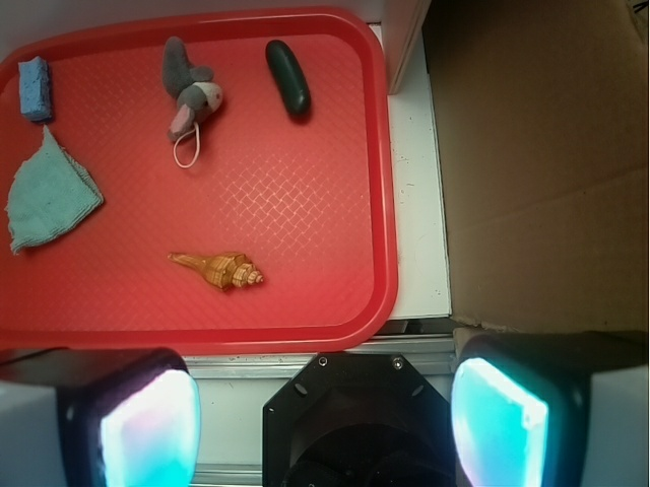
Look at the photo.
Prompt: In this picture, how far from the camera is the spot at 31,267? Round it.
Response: Depth: 31 cm.

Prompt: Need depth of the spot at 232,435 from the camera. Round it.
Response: It's roughly 31 cm from the lens.

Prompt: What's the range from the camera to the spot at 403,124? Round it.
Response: 32 cm or so.

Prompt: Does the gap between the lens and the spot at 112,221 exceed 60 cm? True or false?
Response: False.

